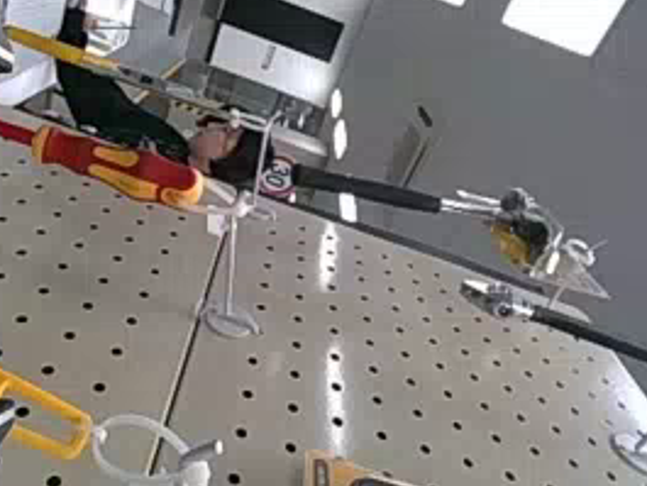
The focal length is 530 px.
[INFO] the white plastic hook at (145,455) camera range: 0.26 meters
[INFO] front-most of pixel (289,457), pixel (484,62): Pixel (289,457)
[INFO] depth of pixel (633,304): 1.95 meters
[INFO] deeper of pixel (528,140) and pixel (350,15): Pixel (350,15)
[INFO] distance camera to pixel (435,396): 0.39 meters
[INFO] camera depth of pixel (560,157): 2.48 meters
